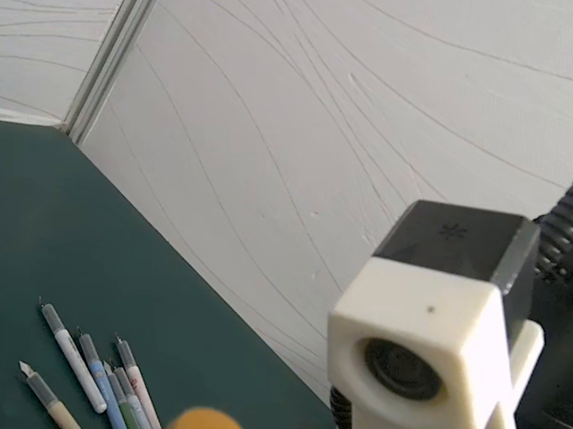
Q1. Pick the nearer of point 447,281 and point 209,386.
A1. I'd say point 447,281.

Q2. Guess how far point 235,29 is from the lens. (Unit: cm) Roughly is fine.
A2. 76 centimeters.

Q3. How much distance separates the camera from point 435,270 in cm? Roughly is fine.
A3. Approximately 12 centimeters.

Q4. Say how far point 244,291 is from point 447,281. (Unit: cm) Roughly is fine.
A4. Looks like 65 centimeters.

